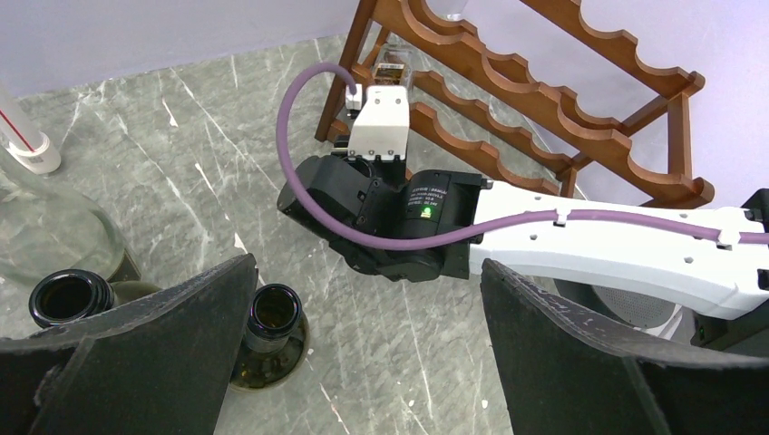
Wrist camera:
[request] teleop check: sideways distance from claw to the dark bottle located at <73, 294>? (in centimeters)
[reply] 13.5 cm left
